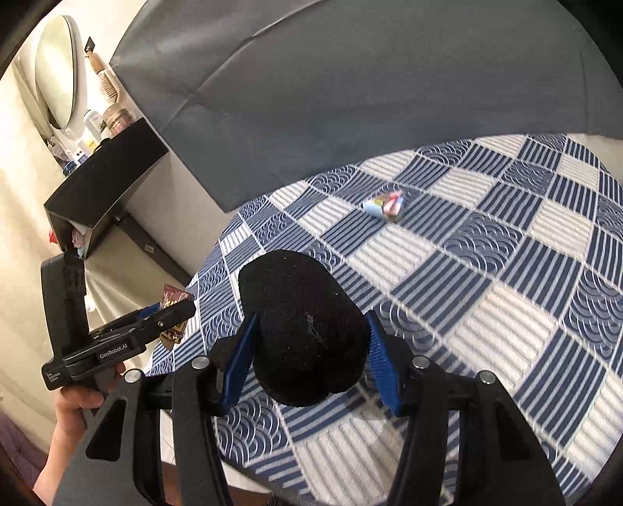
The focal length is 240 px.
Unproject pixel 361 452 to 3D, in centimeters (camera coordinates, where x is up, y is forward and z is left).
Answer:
(-14.0, 12.8, -3.8)

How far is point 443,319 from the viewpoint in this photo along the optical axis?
0.171 m

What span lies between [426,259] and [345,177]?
0.810ft

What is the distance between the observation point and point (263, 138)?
0.430m

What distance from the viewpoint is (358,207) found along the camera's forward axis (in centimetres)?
33.9

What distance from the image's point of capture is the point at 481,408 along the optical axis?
4.8cm

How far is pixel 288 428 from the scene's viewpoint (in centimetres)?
16.7

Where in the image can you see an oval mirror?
(57, 70)

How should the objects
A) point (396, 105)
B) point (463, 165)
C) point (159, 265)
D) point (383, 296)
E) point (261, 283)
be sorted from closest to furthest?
point (261, 283), point (383, 296), point (463, 165), point (396, 105), point (159, 265)

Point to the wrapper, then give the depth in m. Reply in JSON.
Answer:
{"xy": [384, 205], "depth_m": 0.270}

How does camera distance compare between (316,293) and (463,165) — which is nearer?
(316,293)

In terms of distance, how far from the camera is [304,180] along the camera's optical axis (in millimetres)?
475

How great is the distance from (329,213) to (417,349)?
0.817 feet

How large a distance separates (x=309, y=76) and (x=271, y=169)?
22.4 centimetres

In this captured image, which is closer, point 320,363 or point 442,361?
point 320,363

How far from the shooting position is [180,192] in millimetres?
640

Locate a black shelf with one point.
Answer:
[105,183]

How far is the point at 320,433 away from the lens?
0.153 meters

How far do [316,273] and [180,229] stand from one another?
84.6 cm

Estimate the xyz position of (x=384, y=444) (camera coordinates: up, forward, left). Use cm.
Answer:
(-13.2, 12.6, -5.4)
